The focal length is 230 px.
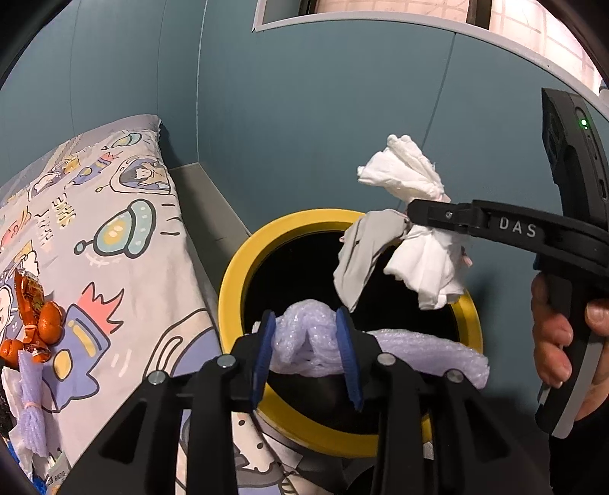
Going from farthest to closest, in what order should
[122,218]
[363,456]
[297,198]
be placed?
[297,198]
[122,218]
[363,456]

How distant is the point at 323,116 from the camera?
0.457 m

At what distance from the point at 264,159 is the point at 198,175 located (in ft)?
2.874

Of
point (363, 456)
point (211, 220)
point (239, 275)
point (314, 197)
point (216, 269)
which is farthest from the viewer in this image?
point (211, 220)

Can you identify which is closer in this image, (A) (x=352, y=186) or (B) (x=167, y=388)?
(B) (x=167, y=388)

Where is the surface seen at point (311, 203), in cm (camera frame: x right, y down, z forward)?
(1.8, -14.7, 61.1)

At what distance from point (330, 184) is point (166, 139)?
1355 mm

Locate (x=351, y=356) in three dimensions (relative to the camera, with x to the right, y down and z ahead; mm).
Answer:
(17, 36, 81)

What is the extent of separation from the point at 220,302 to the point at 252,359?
110 millimetres

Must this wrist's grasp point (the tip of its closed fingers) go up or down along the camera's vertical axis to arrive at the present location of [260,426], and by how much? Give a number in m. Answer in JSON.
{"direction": "down", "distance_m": 0.117}

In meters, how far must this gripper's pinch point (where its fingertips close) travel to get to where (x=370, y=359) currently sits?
0.058

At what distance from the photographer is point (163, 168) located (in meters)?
0.527

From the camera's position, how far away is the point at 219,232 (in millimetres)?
1025

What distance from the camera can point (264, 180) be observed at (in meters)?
0.778

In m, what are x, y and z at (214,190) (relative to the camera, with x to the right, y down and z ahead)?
(-0.528, -0.400, 1.258)

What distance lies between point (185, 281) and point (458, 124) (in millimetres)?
439

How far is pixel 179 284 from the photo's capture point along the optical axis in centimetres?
26.3

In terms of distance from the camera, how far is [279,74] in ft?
1.650

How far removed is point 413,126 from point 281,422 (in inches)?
16.49

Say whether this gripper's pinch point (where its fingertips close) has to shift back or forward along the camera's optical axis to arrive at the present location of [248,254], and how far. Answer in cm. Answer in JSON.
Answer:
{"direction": "forward", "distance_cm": 8.9}

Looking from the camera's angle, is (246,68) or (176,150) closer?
(246,68)

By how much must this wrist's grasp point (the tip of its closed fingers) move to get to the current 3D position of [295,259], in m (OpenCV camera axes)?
(-0.011, -0.034, 0.155)

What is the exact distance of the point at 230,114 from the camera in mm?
831

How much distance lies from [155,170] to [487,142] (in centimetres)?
69.4

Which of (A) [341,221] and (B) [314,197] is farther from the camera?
(B) [314,197]

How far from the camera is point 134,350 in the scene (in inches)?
7.42

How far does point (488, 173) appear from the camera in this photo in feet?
0.786
